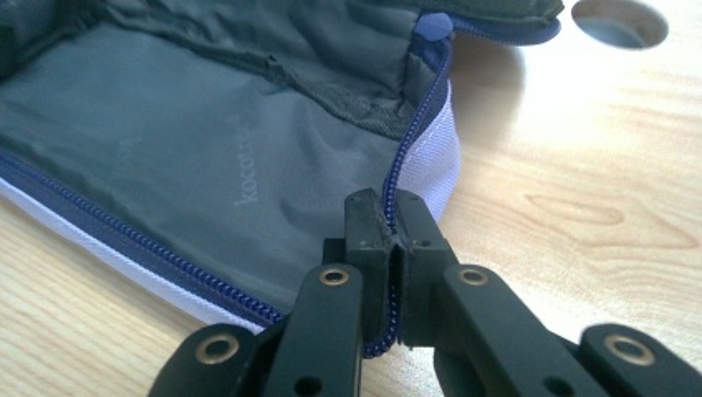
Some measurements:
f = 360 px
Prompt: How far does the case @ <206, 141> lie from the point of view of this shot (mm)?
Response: 144 millimeters

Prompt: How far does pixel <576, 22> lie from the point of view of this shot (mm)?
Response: 200 millimeters

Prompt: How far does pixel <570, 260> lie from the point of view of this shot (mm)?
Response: 129 millimeters

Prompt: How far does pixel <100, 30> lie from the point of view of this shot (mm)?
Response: 186 millimeters

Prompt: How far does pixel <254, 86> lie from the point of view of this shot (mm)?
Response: 165 millimeters

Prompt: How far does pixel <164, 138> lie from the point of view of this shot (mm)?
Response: 146 millimeters

